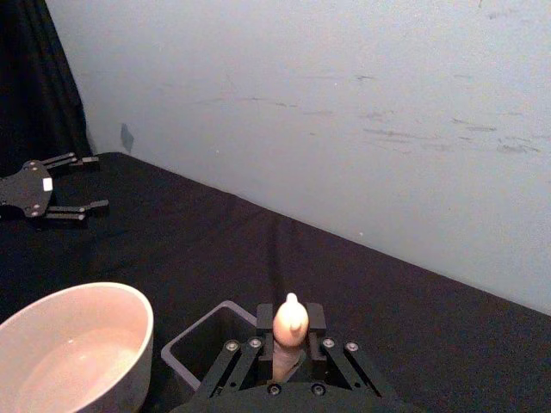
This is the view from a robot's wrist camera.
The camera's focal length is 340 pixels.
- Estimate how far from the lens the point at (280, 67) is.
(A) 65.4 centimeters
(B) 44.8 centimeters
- B
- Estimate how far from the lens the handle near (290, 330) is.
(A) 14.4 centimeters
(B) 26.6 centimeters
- A
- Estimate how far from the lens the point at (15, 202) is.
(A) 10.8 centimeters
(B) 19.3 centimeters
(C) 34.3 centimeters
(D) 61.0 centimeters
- C
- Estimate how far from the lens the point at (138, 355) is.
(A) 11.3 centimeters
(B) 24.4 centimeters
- B
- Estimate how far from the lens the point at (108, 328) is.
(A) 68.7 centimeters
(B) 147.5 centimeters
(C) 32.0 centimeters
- C
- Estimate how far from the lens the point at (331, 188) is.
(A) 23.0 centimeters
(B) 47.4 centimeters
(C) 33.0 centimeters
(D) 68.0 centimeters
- B
